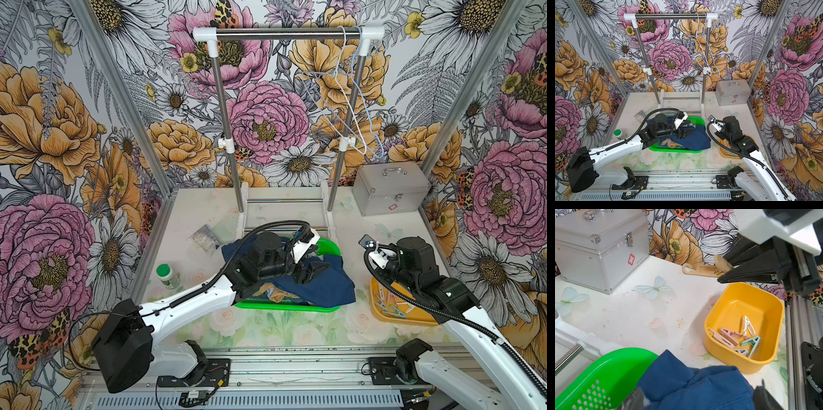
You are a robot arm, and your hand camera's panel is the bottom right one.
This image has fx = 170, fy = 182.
**Question:** The gripper must shift which way to line up with the yellow tray at (727, 359), left or right?
**Answer:** right

**Question:** Along the gripper's pointing direction, how far is the fingertip plane from the yellow tray at (727, 359) in cm?
**Answer:** 21.9

